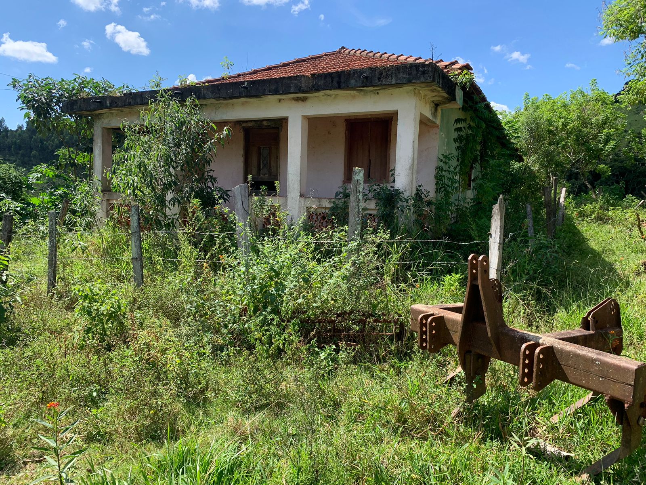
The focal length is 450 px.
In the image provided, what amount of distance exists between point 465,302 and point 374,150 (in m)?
7.07

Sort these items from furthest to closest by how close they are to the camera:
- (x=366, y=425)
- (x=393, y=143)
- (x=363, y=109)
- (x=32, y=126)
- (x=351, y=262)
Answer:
(x=32, y=126)
(x=393, y=143)
(x=363, y=109)
(x=351, y=262)
(x=366, y=425)

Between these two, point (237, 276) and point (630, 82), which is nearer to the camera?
point (237, 276)

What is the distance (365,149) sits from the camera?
30.6ft

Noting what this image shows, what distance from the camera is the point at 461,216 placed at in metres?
7.84

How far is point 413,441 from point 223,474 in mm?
1207

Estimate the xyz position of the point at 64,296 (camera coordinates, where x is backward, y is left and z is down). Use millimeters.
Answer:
(-5930, 3426, 721)

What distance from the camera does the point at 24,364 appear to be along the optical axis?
401cm

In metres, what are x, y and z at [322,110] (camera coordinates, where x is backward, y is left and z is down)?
(-7.61, 0.00, -2.25)

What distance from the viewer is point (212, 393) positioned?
3.62 m

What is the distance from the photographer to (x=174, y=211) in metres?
8.48

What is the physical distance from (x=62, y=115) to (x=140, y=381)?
1090cm

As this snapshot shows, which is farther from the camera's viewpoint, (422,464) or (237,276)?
(237,276)

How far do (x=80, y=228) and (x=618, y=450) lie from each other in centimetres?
765

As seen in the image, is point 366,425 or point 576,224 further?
point 576,224

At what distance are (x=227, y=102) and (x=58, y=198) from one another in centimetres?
597

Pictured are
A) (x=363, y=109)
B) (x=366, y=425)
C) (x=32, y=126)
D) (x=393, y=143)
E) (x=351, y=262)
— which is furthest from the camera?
(x=32, y=126)

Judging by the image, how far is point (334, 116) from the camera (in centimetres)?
852

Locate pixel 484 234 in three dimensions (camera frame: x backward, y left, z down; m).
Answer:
(-6.72, -2.43, -0.12)

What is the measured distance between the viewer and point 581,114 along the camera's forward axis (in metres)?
18.5

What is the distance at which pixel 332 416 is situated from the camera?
3250 millimetres

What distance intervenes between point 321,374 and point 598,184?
76.3ft

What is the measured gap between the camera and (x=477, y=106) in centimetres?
880
